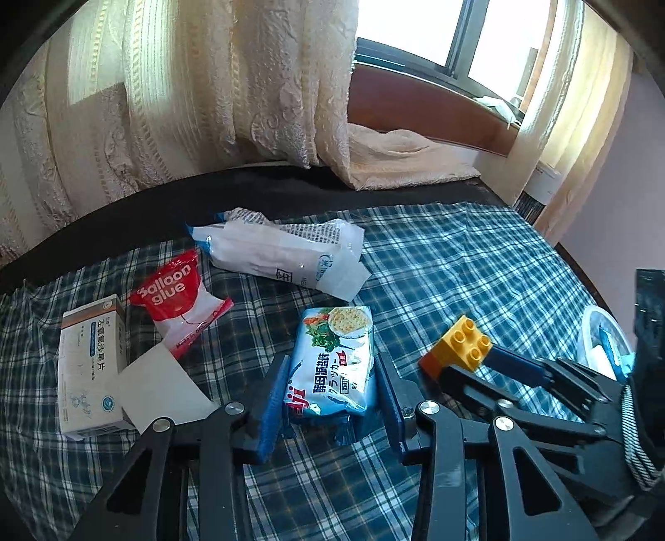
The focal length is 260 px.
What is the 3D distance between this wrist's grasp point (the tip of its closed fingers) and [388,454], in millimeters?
75

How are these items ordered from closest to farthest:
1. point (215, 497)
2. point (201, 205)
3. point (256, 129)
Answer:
point (215, 497), point (256, 129), point (201, 205)

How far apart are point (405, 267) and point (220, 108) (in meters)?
0.234

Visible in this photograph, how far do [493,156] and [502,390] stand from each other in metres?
0.673

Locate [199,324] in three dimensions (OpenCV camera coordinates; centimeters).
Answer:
(-8.7, 2.1, 14.8)

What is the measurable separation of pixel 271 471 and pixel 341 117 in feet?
1.008

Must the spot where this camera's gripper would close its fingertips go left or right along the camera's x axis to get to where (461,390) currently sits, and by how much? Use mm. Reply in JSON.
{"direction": "right", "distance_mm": 74}

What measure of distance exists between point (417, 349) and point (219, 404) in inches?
5.74

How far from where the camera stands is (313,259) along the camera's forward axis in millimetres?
180

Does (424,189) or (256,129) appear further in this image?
(424,189)

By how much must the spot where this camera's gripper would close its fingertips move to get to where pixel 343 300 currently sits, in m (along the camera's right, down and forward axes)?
(0.008, -0.029, 0.073)

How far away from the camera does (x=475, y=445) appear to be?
0.062 meters

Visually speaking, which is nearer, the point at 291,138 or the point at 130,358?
the point at 130,358

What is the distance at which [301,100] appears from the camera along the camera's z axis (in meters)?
0.176

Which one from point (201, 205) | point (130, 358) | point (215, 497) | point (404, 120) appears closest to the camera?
point (215, 497)

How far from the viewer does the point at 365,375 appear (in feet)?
0.346

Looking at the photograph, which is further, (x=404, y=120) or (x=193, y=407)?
(x=404, y=120)

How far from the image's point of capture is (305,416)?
0.311 feet

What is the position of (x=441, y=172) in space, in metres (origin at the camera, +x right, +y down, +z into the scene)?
(0.187, -0.208, 0.384)

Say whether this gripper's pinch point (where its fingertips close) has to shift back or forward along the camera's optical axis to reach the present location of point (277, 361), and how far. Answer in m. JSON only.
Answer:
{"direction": "back", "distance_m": 0.019}

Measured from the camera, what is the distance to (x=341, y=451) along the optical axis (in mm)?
133

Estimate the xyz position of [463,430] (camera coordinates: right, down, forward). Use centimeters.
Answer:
(4.3, 4.6, 6.8)

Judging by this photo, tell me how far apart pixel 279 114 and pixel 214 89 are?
0.066 meters

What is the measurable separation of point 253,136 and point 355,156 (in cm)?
12.9

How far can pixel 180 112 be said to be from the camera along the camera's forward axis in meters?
0.165

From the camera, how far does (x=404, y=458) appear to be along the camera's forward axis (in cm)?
6.4

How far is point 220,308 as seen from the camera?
15.8 centimetres
